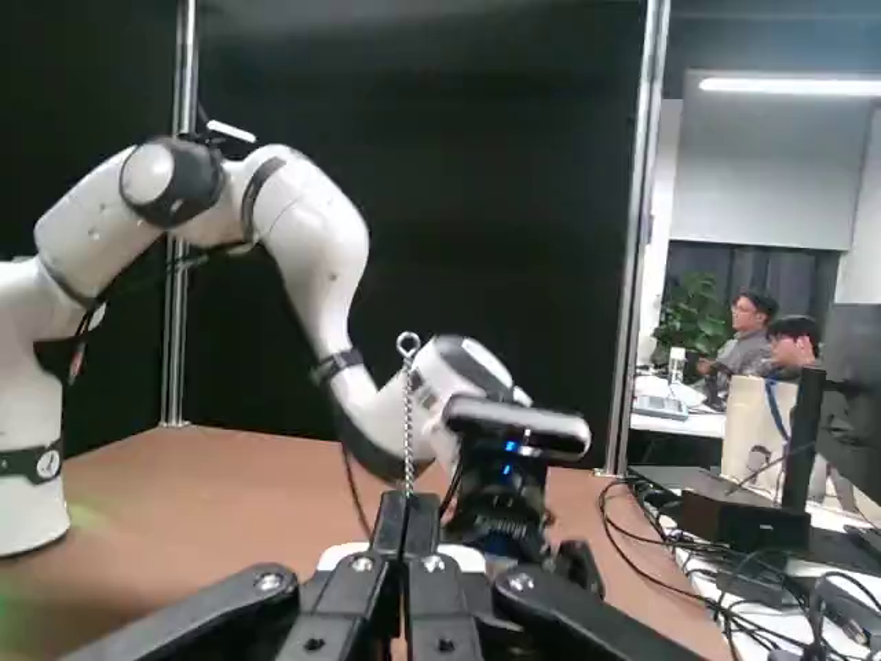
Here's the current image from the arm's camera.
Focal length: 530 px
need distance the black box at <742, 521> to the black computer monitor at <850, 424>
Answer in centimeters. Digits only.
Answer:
27.7
